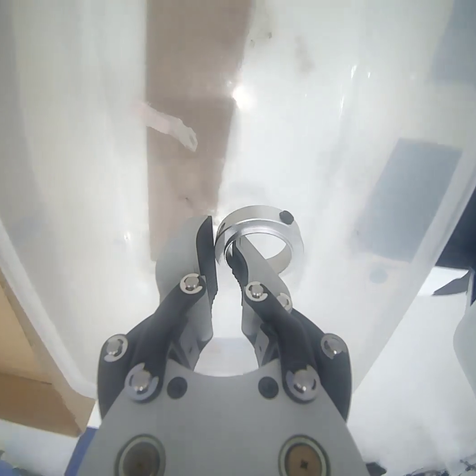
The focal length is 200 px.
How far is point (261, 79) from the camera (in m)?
0.141
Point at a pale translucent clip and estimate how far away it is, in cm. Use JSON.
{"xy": [168, 127], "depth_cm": 16.0}
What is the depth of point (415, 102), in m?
0.139
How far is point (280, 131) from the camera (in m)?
0.155
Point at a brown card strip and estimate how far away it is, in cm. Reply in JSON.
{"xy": [191, 89], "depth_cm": 14.7}
